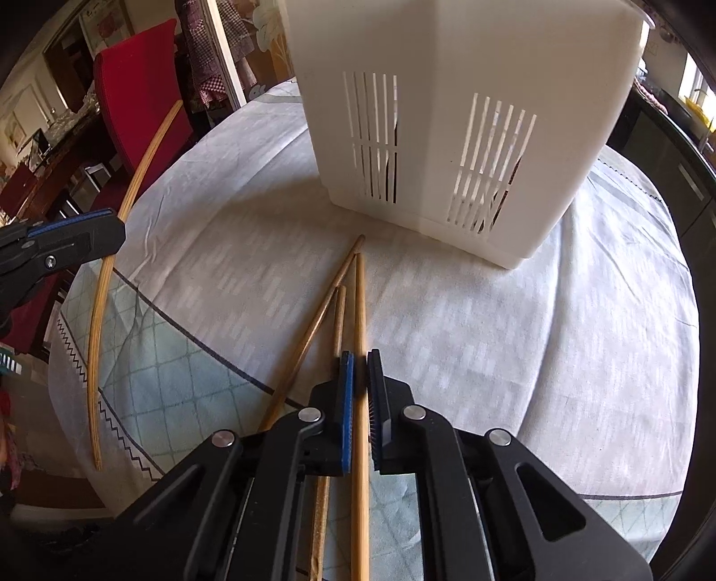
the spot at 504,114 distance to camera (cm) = 6.9
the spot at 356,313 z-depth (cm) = 13.1
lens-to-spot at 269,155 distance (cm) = 20.8
